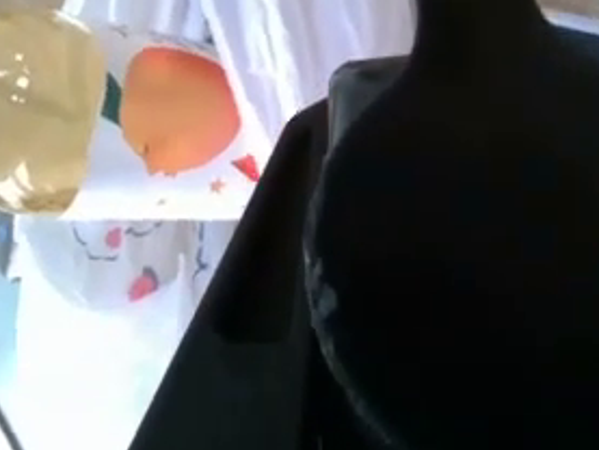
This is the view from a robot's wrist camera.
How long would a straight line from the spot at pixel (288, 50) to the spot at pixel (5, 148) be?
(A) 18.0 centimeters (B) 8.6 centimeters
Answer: (B) 8.6 centimeters
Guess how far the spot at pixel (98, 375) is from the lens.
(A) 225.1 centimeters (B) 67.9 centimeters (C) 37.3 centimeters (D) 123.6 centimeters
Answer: (C) 37.3 centimeters
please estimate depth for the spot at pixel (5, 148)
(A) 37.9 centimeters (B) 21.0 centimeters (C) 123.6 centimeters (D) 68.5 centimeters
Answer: (B) 21.0 centimeters
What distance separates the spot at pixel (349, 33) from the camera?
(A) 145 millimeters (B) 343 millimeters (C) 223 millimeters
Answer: (C) 223 millimeters
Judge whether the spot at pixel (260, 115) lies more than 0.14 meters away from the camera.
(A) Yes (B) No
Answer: (A) Yes
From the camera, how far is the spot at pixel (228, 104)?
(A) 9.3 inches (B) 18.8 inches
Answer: (A) 9.3 inches
